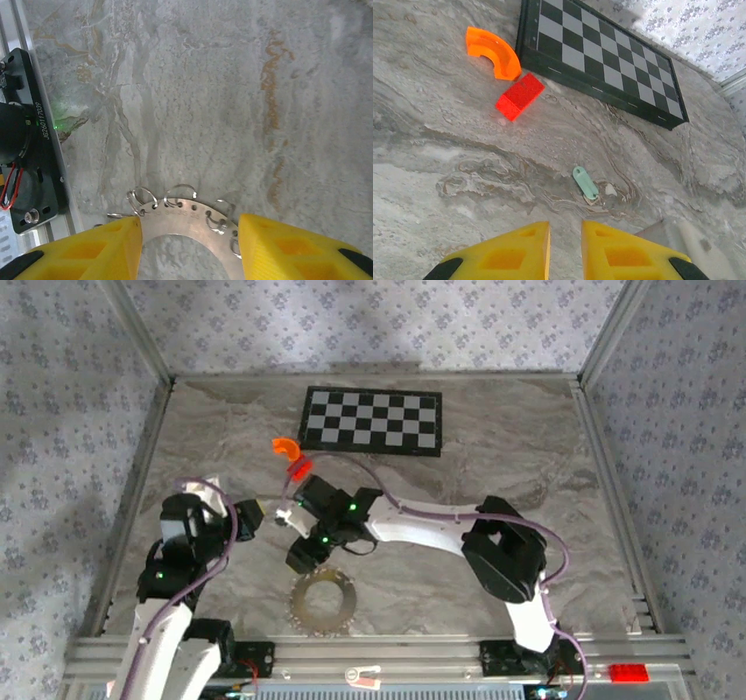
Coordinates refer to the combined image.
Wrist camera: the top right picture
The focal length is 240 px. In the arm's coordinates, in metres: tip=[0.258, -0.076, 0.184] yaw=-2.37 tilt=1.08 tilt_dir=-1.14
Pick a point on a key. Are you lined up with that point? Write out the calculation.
Key: pixel (585, 182)
Where the gripper would land, going straight down: (467, 264)
Offset right in the picture ≈ 0.132 m
Offset up in the picture ≈ 0.104 m
Picture right, in the arm's axes = (cos(yaw), sin(yaw)) = (cos(-2.37), sin(-2.37)) = (-0.717, -0.697)
Picture up, in the arm's axes = (-sin(yaw), cos(yaw)) = (0.697, -0.717)
Move = offset right * picture right + offset up * picture up = 0.132 * (-0.717, -0.697) + 0.104 * (0.697, -0.717) = (-0.022, -0.167) m
New position = tip + move = (0.258, -0.076) + (-0.022, -0.167) = (0.236, -0.243) m
Length of the move = sqrt((-0.022)^2 + (-0.167)^2) = 0.168 m
Lined up (within 0.02 m)? 0.168 >= 0.02, so no
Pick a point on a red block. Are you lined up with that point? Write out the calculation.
Red block: pixel (520, 96)
Where the gripper would land, going straight down: (467, 264)
Offset right in the picture ≈ 0.019 m
Offset up in the picture ≈ 0.181 m
Picture right, in the arm's axes = (cos(yaw), sin(yaw)) = (cos(-2.37), sin(-2.37)) = (-0.717, -0.697)
Picture up, in the arm's axes = (-sin(yaw), cos(yaw)) = (0.697, -0.717)
Move = offset right * picture right + offset up * picture up = 0.019 * (-0.717, -0.697) + 0.181 * (0.697, -0.717) = (0.113, -0.143) m
New position = tip + move = (0.258, -0.076) + (0.113, -0.143) = (0.371, -0.219) m
Length of the move = sqrt(0.113^2 + (-0.143)^2) = 0.182 m
Lined up (within 0.02 m)? 0.182 >= 0.02, so no
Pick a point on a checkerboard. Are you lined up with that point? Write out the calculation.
Checkerboard: pixel (601, 57)
Where the gripper would land, going straight down: (467, 264)
Offset right in the picture ≈ 0.147 m
Offset up in the picture ≈ 0.316 m
Picture right, in the arm's axes = (cos(yaw), sin(yaw)) = (cos(-2.37), sin(-2.37)) = (-0.717, -0.697)
Picture up, in the arm's axes = (-sin(yaw), cos(yaw)) = (0.697, -0.717)
Move = offset right * picture right + offset up * picture up = 0.147 * (-0.717, -0.697) + 0.316 * (0.697, -0.717) = (0.115, -0.329) m
New position = tip + move = (0.258, -0.076) + (0.115, -0.329) = (0.373, -0.405) m
Length of the move = sqrt(0.115^2 + (-0.329)^2) = 0.349 m
Lined up (within 0.02 m)? 0.349 >= 0.02, so no
